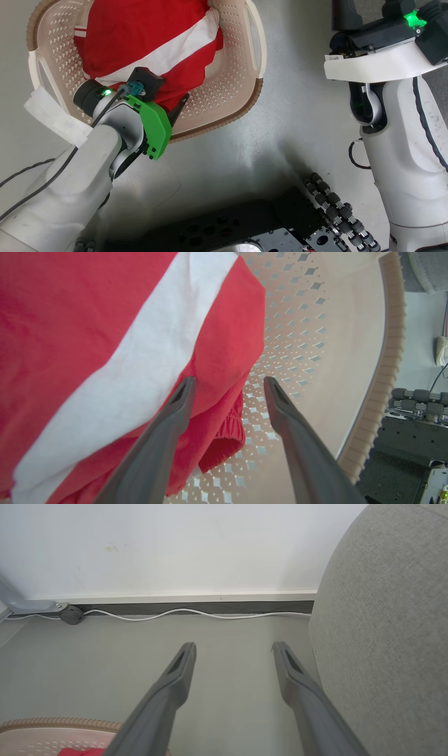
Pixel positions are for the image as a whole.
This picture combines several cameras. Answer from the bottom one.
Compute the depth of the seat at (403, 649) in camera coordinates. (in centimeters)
It's 12.0 cm away.
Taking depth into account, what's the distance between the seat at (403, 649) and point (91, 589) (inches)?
Roughly 24.6 in in a straight line.
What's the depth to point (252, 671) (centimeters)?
Roughly 38.4 cm from the viewpoint.
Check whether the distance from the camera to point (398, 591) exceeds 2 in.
yes
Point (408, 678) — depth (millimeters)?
Roughly 114 mm from the viewpoint.
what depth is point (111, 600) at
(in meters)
Maybe 0.528 m.
